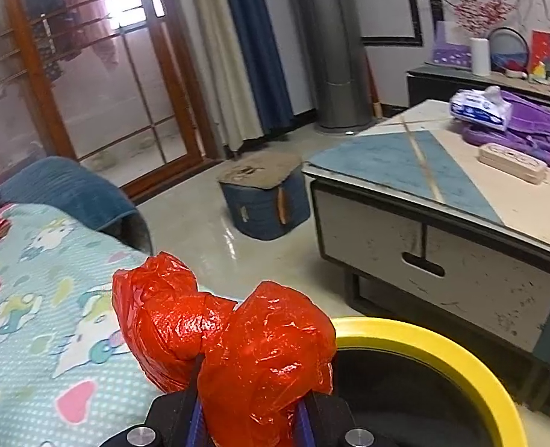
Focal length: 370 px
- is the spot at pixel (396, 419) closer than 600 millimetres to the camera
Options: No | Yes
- Yes
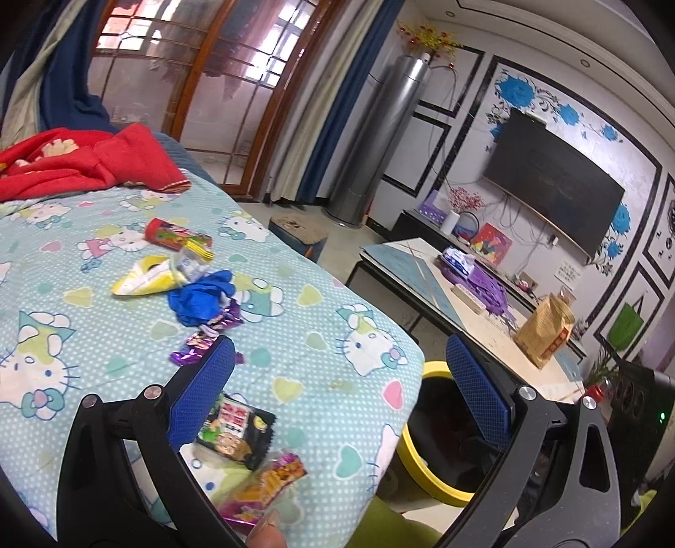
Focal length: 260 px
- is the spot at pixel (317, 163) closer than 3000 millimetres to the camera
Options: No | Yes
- Yes
